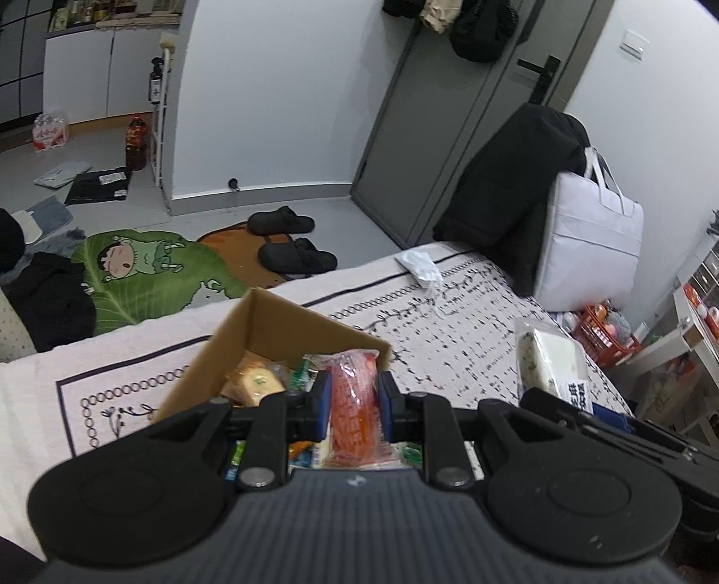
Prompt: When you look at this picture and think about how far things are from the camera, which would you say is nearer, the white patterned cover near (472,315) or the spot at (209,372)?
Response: the spot at (209,372)

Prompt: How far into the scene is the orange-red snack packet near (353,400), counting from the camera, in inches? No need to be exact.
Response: 5 in

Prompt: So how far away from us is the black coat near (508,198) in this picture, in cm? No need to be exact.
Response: 57 cm

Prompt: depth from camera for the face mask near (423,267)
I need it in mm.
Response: 523 mm

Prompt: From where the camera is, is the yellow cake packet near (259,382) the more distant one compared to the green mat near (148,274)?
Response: no

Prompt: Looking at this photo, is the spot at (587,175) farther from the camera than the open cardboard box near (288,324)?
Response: yes

